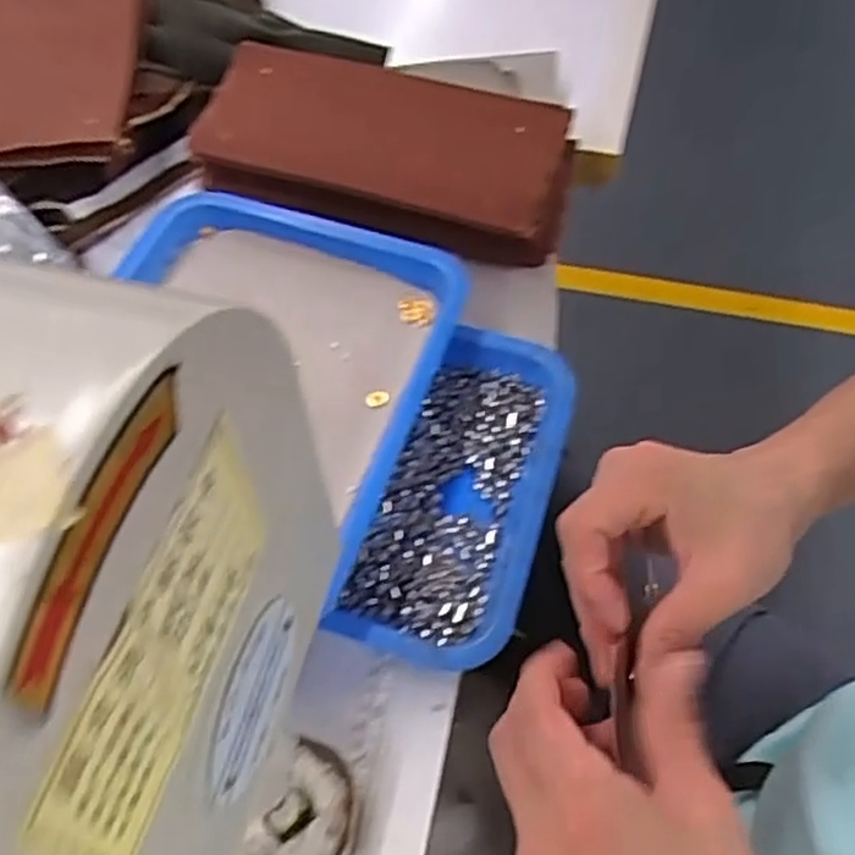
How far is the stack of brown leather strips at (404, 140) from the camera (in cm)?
64.7
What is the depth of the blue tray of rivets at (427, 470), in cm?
52.8
